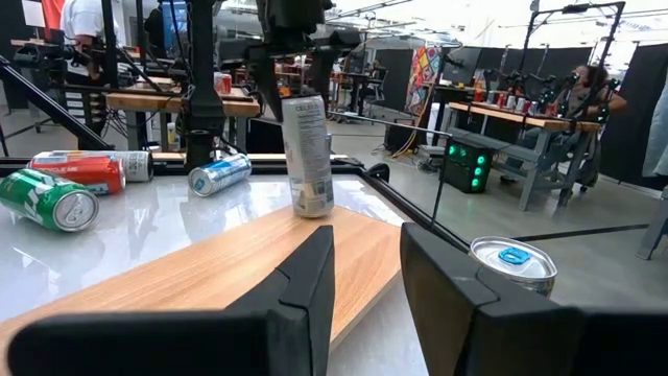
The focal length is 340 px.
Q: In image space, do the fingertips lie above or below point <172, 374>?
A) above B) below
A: A
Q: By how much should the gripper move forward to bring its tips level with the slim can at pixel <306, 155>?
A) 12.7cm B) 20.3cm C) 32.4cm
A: C
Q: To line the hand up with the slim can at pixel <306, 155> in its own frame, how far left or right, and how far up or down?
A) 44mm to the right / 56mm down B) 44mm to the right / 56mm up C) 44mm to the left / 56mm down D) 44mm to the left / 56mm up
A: C
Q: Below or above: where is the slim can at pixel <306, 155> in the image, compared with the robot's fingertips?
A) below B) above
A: B
